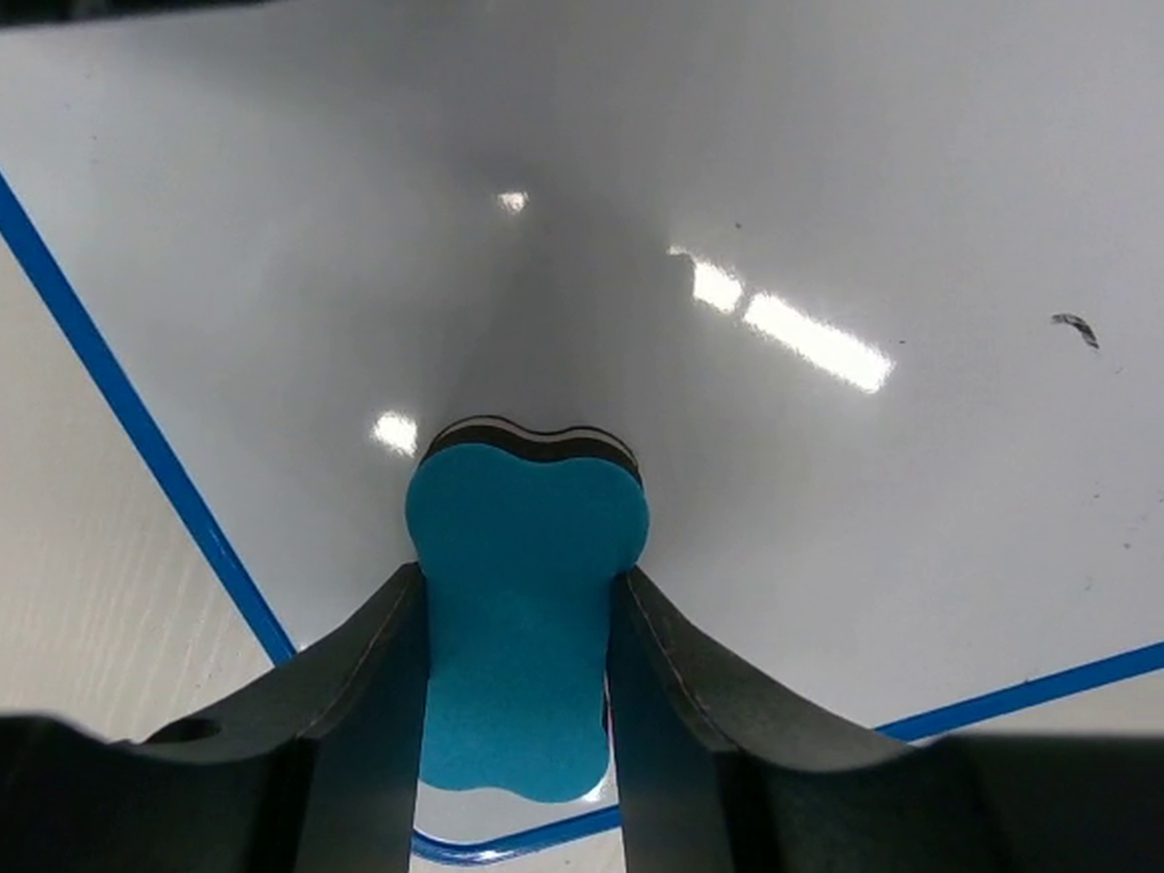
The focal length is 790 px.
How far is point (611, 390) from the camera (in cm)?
14.2
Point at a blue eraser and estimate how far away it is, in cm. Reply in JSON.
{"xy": [522, 534], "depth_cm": 13.6}
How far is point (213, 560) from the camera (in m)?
0.160
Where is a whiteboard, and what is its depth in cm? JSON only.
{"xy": [781, 183], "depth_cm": 12.8}
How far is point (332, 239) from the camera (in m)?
0.136
